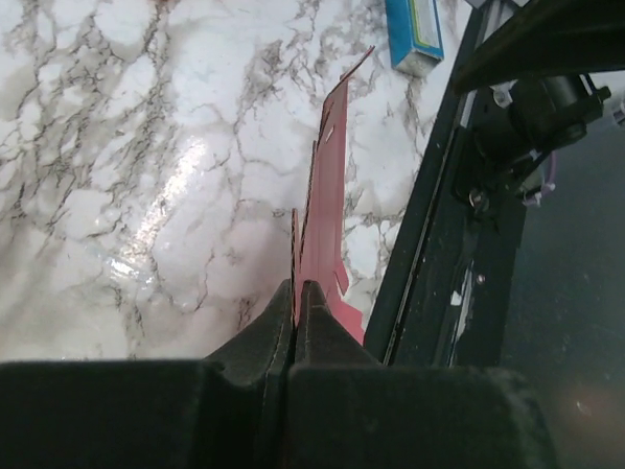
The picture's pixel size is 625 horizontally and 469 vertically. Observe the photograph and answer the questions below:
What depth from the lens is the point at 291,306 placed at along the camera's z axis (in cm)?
11.2

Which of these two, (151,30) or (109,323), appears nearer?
(109,323)

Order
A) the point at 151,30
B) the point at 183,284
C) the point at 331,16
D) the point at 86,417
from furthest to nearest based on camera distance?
the point at 331,16, the point at 151,30, the point at 183,284, the point at 86,417

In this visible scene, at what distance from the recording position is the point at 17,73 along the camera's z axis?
32.6 cm

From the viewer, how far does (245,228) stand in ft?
1.198

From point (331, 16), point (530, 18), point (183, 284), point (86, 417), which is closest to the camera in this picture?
point (86, 417)

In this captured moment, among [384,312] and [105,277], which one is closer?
[105,277]

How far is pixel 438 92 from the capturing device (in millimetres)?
530

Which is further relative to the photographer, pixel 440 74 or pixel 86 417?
pixel 440 74

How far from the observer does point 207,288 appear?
1.103 feet

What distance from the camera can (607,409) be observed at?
47.7 centimetres

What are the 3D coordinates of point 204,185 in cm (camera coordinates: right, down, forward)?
(-9.5, -4.3, 36.2)

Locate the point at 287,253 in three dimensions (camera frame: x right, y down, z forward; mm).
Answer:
(-22, 17, 375)

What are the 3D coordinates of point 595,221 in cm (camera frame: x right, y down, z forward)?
(40.9, -1.8, 58.0)

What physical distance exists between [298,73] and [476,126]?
24.3 centimetres

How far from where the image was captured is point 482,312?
44.5cm

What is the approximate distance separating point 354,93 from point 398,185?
0.387 ft

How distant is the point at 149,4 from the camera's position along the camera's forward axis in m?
0.394

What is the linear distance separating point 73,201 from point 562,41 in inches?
12.82

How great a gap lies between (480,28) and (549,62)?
1.772 ft

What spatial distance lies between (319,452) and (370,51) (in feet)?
1.693

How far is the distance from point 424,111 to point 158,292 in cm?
37.8

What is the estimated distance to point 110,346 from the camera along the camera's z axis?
0.296m
